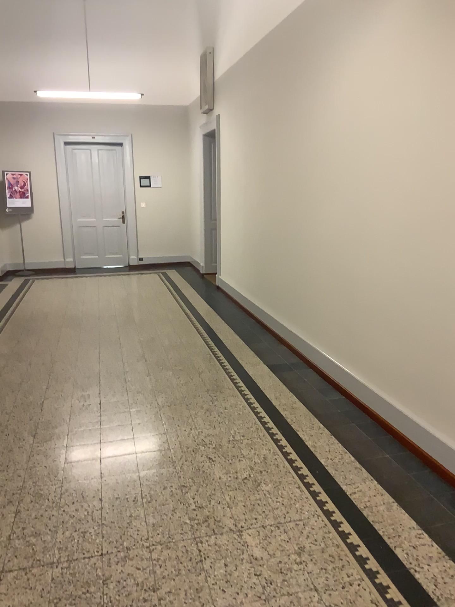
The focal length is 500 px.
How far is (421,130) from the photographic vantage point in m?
2.72

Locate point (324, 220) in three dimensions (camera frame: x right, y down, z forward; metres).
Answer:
(0.78, -0.60, 3.98)

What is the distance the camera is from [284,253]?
192 inches

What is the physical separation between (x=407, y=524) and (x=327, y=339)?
1.94 metres

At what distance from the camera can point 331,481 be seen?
2.62 meters

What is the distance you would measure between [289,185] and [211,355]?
1728 millimetres

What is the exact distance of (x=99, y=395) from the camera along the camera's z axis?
146 inches

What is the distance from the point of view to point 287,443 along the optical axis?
303 cm

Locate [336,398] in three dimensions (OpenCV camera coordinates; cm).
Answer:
(80, 74, 365)

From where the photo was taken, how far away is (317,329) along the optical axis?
4.26 meters

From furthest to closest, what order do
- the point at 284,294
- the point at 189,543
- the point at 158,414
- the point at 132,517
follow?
the point at 284,294, the point at 158,414, the point at 132,517, the point at 189,543

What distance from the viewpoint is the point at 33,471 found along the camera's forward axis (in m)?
2.74

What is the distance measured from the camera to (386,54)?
119 inches

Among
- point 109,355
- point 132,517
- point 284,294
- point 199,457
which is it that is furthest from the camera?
point 284,294

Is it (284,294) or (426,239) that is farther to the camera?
(284,294)

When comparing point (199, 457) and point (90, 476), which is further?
point (199, 457)

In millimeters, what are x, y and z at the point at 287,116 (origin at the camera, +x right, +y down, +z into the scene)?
(555, -1663, 4641)

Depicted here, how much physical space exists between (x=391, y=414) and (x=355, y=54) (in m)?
2.38

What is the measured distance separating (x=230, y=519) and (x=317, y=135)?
9.68 ft

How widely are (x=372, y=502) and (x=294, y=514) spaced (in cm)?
39

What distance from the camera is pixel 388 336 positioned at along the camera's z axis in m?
3.19

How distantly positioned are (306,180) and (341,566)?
3.07 meters

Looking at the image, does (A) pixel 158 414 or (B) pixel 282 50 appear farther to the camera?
(B) pixel 282 50
